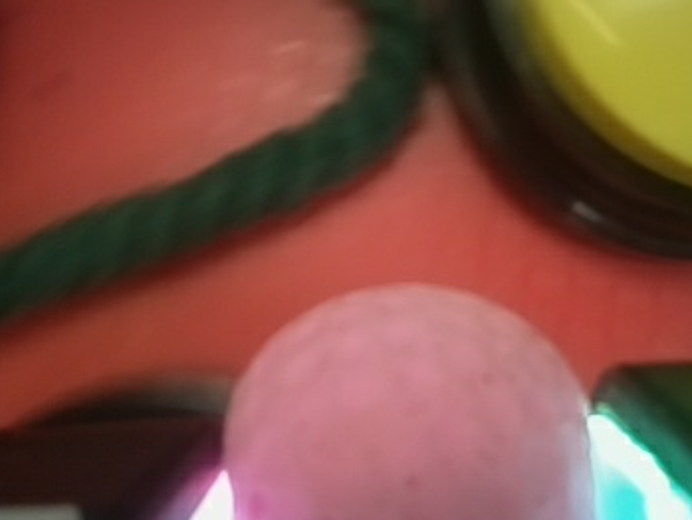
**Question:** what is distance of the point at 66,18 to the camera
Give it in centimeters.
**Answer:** 13.6

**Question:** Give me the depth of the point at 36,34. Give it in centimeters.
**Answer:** 13.6

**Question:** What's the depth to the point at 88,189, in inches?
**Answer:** 5.3

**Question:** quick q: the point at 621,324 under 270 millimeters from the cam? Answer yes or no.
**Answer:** yes

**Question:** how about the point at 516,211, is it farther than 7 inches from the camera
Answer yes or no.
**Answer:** no

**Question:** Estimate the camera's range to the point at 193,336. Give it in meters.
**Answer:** 0.131

